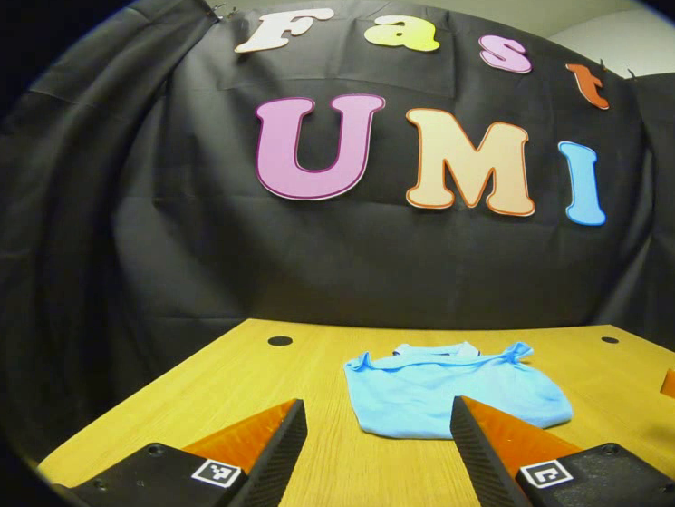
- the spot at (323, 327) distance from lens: 65.6 centimeters
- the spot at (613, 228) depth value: 52.4 centimeters
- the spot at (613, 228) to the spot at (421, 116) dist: 62.9 centimeters
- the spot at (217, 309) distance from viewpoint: 69.4 centimeters
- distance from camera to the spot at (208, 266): 69.4 centimeters
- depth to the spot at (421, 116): 61.4 centimeters
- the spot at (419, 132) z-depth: 61.6 centimeters
